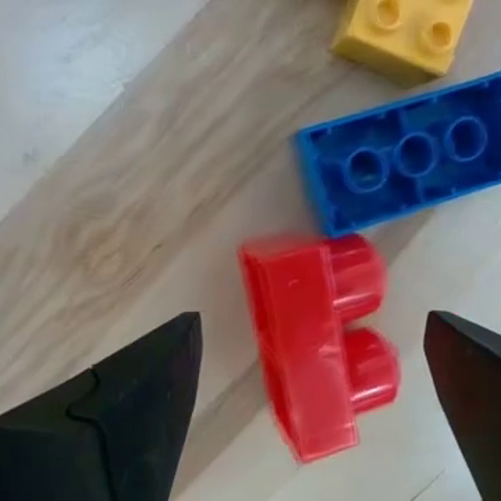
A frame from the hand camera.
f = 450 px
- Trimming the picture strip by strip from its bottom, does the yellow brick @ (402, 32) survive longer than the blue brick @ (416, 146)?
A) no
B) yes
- B)
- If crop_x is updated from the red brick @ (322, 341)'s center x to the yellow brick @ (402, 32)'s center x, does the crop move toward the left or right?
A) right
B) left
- A)
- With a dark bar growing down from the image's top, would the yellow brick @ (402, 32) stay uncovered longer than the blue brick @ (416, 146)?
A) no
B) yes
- A)
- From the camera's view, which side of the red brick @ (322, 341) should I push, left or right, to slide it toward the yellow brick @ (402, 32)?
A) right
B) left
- B)
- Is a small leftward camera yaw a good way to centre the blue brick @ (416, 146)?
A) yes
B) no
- B)
